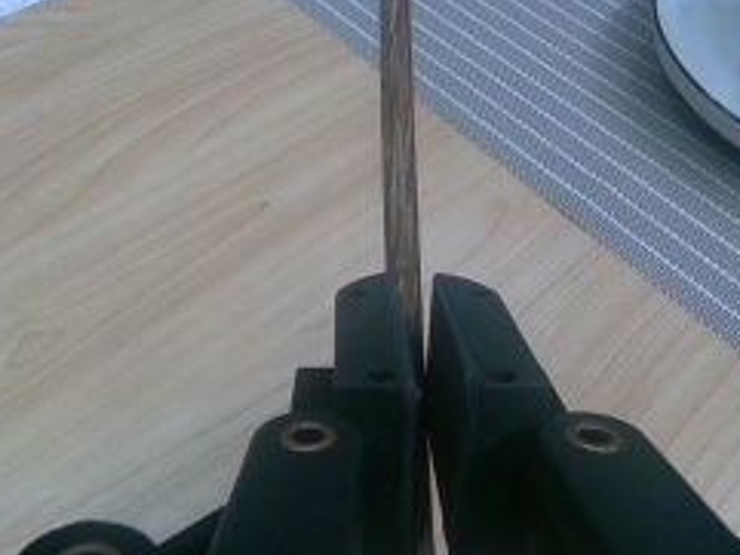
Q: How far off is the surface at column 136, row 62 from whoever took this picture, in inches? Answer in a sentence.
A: The surface at column 136, row 62 appears at a camera distance of 12.6in.
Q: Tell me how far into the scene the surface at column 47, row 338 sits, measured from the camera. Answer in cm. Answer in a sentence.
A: In this image, the depth of the surface at column 47, row 338 is roughly 23.3cm.
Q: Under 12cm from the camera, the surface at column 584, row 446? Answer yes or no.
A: Yes.
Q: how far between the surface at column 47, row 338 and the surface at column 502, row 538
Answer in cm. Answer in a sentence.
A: Measured point to point, the surface at column 47, row 338 and the surface at column 502, row 538 are 20.1cm apart.
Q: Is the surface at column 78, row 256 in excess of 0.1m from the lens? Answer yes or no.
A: Yes.
